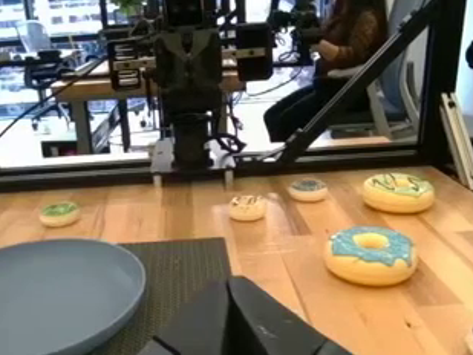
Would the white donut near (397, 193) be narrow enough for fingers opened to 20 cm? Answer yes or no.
Yes.
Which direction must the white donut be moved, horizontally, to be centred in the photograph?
Left.
